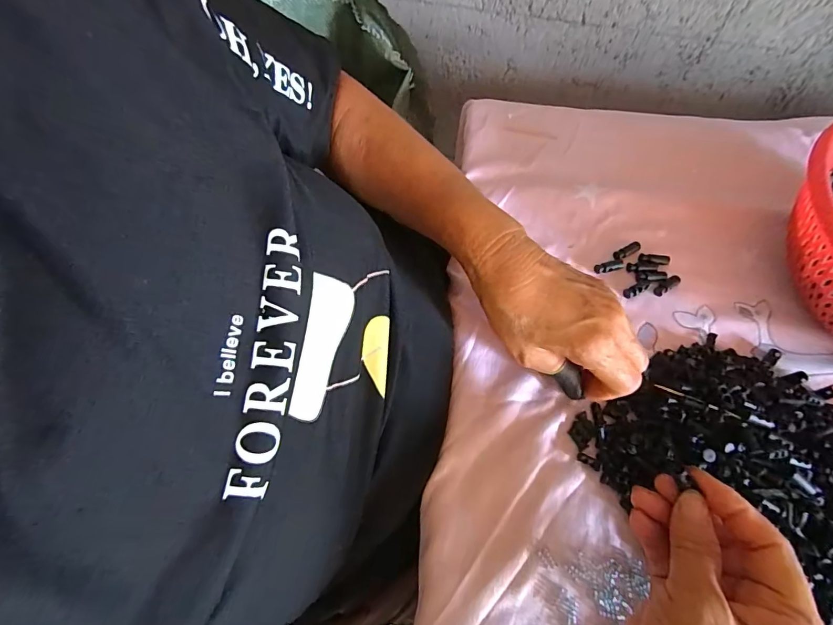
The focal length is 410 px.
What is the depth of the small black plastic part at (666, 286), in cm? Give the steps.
Edges: (653, 293), (679, 276)
True span ≈ 2.8 cm
Span in pixels = √((679 - 653)² + (293 - 276)²) = 31 px
Distance = focal length × true span / span in pixels = 410 × 2.8 / 31 = 37.0 cm
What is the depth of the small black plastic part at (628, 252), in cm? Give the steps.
Edges: (613, 260), (640, 243)
True span ≈ 2.9 cm
Span in pixels = √((640 - 613)² + (260 - 243)²) = 32 px
Distance = focal length × true span / span in pixels = 410 × 2.9 / 32 = 37.2 cm
